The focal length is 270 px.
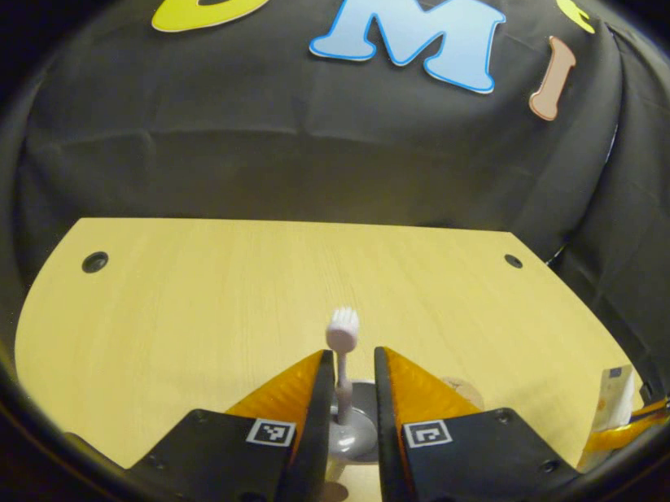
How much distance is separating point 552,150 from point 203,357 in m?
0.912

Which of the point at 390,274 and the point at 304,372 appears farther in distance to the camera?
the point at 390,274

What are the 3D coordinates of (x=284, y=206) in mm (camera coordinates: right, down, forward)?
(-106, -104, 520)

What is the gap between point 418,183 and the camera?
512 millimetres

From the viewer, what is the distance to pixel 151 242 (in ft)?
1.381

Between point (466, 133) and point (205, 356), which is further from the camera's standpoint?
point (466, 133)

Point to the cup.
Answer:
[352, 433]

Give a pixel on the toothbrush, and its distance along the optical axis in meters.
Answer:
(343, 352), 0.123 meters

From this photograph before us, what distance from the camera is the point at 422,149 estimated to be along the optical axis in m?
0.461

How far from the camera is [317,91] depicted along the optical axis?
37.7 centimetres

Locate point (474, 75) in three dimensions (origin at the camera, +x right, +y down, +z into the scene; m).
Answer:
(0.280, -0.409, 0.350)

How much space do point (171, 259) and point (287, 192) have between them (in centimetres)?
27.2

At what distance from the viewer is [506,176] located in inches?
20.26

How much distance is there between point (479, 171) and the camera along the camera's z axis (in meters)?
0.502

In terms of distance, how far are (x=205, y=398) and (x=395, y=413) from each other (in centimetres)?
25.7

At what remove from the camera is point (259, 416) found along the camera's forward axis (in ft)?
0.253

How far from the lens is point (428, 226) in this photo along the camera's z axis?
1.931ft

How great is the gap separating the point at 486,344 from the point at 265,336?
0.343m

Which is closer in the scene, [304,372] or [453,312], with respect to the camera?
[304,372]
